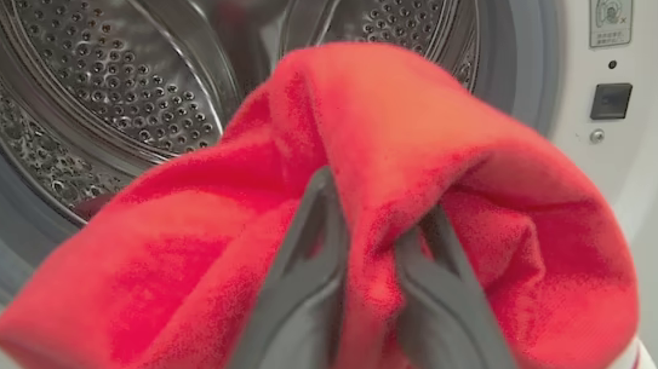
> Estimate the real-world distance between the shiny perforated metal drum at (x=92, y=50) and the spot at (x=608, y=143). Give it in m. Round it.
0.51
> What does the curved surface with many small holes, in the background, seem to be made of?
It seems to be made of shiny metal.
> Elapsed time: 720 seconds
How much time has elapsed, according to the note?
720 seconds
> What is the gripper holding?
A piece of red fabric
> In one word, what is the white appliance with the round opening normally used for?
Laundry
